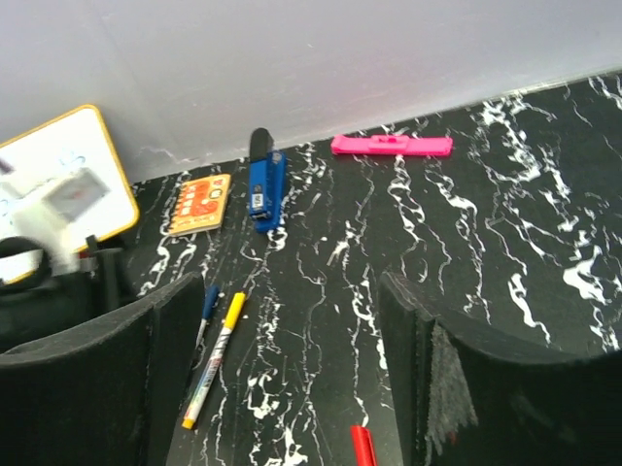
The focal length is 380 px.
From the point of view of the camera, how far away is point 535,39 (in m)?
0.475

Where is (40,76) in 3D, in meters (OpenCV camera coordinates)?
(-0.400, -0.237, 0.557)

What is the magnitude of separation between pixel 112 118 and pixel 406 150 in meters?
0.461

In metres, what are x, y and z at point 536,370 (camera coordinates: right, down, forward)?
(0.027, 0.016, 0.046)

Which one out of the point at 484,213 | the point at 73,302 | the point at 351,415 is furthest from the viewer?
the point at 484,213

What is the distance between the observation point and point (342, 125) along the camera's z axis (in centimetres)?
57.3

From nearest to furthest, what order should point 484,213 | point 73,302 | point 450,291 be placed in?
point 73,302 → point 450,291 → point 484,213

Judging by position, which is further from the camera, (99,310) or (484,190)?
(484,190)

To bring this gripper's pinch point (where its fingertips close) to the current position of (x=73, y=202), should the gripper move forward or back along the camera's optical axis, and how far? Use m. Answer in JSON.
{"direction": "forward", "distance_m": 0.105}

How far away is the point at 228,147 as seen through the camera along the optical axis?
2.054 ft

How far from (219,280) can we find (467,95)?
0.416 meters

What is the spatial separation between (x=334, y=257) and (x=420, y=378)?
0.342 meters

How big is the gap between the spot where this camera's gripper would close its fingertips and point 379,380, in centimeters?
21.9

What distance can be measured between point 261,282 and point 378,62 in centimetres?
32.8

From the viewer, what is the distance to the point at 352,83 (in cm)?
53.2

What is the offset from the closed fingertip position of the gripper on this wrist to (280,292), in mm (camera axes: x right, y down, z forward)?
(-26, 45, 271)

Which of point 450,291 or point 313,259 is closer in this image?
point 450,291

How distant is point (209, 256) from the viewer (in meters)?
0.491

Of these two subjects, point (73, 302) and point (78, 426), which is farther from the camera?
point (73, 302)

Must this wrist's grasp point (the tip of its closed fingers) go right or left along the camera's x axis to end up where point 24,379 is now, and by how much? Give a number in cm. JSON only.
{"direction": "left", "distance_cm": 2.9}

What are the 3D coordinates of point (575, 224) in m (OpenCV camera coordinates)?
(0.253, -0.011, 0.362)

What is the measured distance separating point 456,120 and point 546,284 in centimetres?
26.3

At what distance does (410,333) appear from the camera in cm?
9.4

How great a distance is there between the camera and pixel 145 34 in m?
0.504

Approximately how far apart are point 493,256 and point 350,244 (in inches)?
5.80

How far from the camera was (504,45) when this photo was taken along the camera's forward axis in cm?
48.2

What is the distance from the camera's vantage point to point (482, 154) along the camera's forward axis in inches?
17.95
